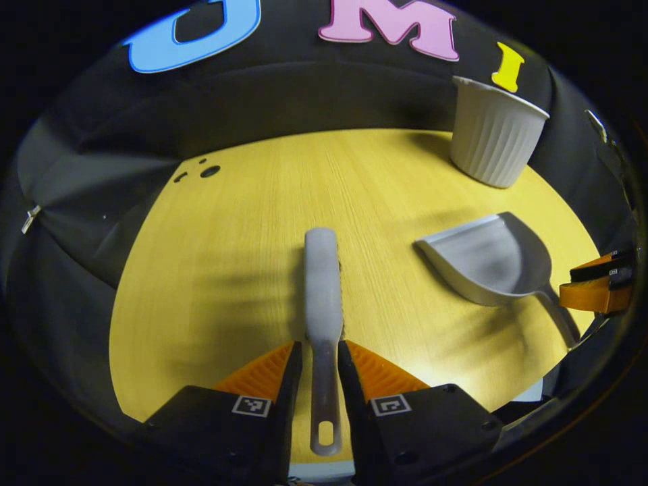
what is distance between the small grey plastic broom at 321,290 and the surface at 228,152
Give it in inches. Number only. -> 21.7
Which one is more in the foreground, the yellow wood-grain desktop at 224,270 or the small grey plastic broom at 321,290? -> small grey plastic broom
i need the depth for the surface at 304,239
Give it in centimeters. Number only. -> 30.8
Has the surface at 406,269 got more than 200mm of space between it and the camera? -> Yes.
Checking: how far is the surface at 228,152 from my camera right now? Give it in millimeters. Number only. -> 524
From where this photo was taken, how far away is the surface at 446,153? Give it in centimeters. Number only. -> 46.2
